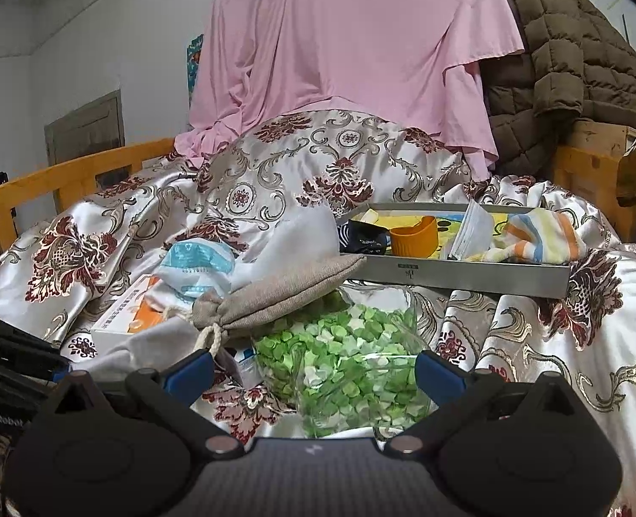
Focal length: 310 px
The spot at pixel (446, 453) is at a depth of 4.6 centimetres.
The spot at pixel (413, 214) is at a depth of 56.2 centimetres.
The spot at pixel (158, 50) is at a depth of 113.8 centimetres.
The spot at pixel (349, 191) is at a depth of 64.2 centimetres.
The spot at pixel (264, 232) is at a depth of 57.7 centimetres.
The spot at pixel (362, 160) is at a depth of 65.2 centimetres.
